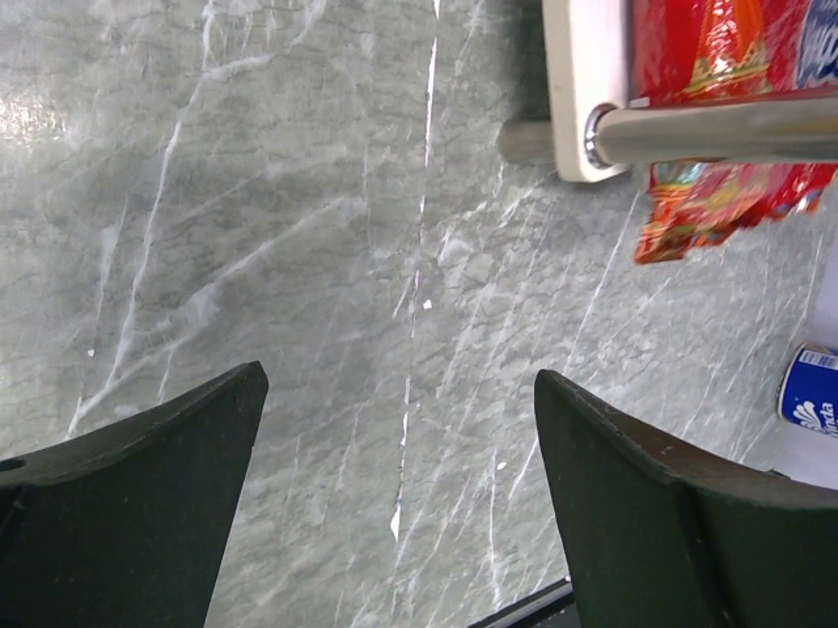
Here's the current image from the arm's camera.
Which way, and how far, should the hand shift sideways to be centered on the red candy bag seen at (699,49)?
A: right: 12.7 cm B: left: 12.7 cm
A
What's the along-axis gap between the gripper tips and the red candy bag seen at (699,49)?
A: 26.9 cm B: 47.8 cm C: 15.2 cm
C
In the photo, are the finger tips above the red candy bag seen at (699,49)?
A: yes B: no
B
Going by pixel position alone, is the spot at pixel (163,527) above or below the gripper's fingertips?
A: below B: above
A
